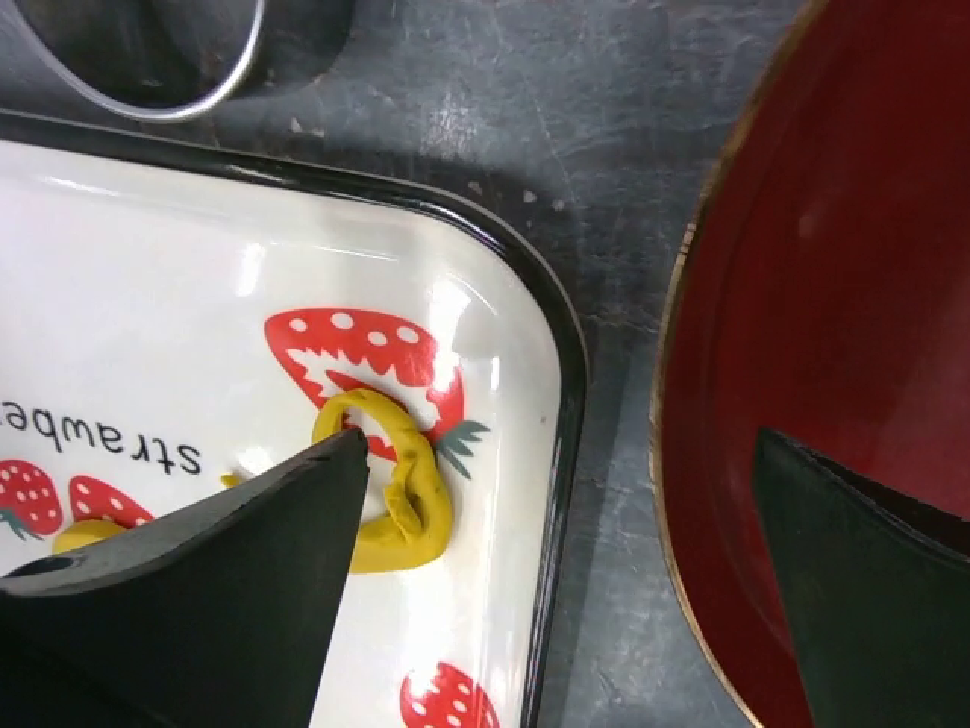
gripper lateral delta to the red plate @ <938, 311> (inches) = right: 3.3
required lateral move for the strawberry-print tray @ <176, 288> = left
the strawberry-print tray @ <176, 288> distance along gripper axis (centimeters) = 5.2
